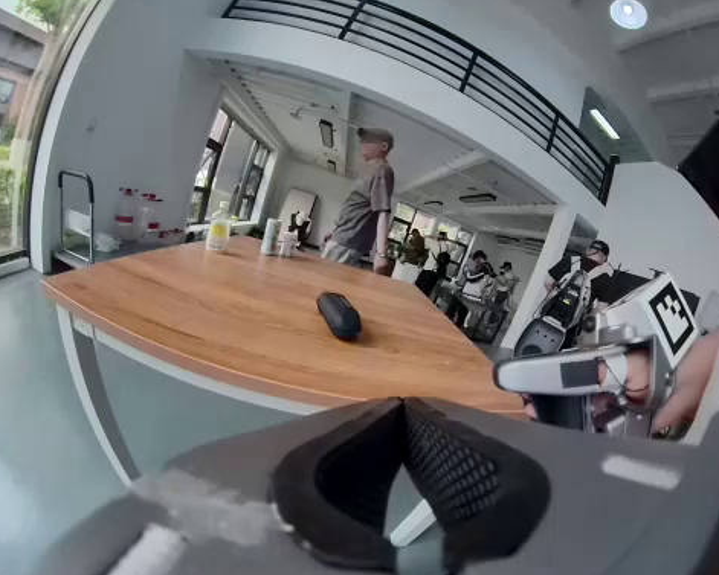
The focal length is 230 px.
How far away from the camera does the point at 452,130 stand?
1.912 meters

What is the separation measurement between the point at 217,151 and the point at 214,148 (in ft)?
0.283

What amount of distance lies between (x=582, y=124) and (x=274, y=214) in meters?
5.976

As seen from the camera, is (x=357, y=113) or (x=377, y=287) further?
(x=357, y=113)

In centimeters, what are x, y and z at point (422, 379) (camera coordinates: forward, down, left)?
(36.7, 15.6, -10.2)

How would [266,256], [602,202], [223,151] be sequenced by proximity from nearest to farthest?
[266,256], [602,202], [223,151]

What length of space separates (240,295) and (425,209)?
4.612 metres

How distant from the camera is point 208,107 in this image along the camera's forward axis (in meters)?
2.214

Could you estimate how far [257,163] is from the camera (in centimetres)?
459.3

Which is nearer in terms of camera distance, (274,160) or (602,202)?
(602,202)

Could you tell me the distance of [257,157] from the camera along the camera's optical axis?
4493mm

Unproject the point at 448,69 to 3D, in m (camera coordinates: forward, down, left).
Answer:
(1.750, -2.313, -0.847)

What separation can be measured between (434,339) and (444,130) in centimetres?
235.5

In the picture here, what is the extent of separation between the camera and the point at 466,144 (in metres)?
2.062

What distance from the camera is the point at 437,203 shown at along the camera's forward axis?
4.422 metres

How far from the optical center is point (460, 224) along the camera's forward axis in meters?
4.463

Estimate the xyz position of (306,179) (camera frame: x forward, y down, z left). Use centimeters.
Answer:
(495.6, -243.7, 125.7)

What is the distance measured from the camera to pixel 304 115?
295.6 centimetres

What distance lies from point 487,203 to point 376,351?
436.4 centimetres

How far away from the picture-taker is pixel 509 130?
1856mm

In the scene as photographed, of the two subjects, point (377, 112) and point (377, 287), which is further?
point (377, 112)

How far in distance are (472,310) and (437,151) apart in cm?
221.0

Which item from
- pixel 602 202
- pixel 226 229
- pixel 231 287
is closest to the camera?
pixel 231 287
